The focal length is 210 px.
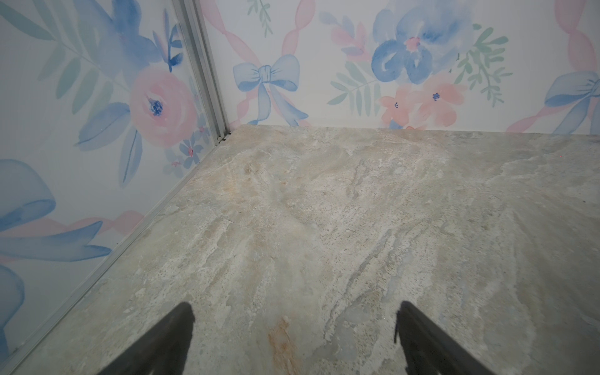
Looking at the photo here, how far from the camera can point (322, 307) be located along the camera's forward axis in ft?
0.598

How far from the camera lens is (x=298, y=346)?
0.162 metres

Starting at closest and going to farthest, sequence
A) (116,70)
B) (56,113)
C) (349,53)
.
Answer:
(56,113), (116,70), (349,53)

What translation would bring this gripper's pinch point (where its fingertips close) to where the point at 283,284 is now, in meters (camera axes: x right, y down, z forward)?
(-0.011, 0.032, 0.106)

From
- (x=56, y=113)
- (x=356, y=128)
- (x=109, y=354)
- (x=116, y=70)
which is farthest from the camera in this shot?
(x=356, y=128)

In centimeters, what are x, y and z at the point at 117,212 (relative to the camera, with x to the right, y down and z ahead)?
(-25.5, 2.7, 30.0)

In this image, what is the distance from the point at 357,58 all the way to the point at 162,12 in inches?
13.38

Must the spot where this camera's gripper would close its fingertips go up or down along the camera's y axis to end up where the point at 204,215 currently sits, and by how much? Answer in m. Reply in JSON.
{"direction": "up", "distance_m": 0.022}

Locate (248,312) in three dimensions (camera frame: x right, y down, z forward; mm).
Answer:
(-41, 98, 183)

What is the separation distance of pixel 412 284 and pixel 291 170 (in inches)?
8.55

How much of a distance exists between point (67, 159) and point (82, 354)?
195 millimetres

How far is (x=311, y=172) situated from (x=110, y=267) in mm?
269

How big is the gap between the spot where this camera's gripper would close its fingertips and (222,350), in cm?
10.9

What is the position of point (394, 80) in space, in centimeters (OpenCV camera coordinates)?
(18.6, -19.4, 39.4)

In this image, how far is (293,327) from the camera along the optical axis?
0.565 feet

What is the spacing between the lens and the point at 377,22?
1.157 ft

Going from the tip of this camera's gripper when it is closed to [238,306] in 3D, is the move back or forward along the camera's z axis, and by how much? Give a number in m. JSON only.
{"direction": "forward", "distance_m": 0.092}

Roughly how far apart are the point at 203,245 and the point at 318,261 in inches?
5.12

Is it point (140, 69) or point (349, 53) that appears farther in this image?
point (349, 53)

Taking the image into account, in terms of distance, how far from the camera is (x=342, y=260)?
21.5cm

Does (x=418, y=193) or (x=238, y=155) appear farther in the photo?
(x=238, y=155)

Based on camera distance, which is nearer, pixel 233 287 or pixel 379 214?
pixel 233 287

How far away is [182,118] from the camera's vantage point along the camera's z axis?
1.347 feet

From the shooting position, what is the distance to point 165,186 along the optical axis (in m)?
0.383

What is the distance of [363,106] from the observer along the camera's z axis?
16.87 inches

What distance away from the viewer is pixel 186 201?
0.975 feet
